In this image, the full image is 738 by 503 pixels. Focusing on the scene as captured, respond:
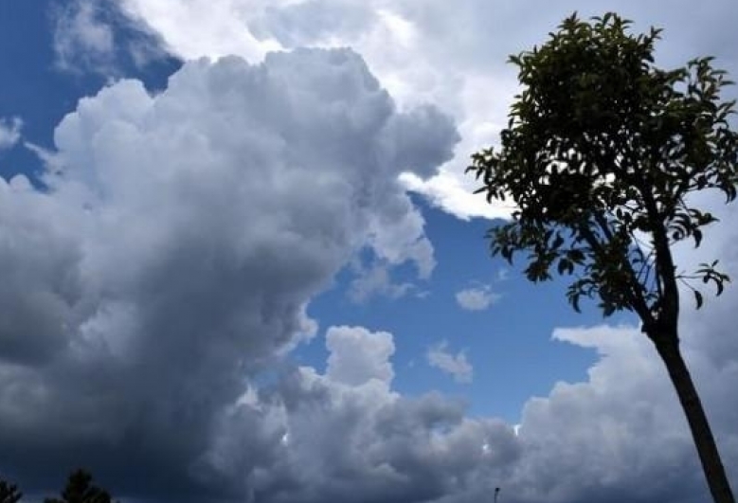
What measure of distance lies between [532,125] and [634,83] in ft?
6.10

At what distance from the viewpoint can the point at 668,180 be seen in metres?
13.6

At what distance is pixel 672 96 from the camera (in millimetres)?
13942

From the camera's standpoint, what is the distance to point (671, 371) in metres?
12.1

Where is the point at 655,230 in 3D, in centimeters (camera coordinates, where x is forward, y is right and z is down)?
(1312, 468, -34)

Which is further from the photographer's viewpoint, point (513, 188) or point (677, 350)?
point (513, 188)

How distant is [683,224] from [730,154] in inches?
54.1

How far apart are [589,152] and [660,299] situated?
10.6ft

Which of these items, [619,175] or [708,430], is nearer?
[708,430]

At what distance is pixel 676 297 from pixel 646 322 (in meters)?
0.59

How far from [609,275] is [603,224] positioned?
1303 mm

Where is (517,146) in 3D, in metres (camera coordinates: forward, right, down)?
(14.93, 2.80, -1.96)

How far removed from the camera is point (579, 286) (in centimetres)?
1389

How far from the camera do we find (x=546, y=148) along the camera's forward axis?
14870 mm

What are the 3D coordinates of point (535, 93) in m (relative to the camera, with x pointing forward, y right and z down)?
(14.54, 3.05, -2.88)

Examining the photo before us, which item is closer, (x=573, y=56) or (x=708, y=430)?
(x=708, y=430)

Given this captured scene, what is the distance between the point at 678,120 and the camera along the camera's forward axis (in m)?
13.4

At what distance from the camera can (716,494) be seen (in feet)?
37.3

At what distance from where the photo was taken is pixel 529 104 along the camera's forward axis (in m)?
14.7

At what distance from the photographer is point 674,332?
12.4 meters

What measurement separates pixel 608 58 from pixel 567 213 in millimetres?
2847
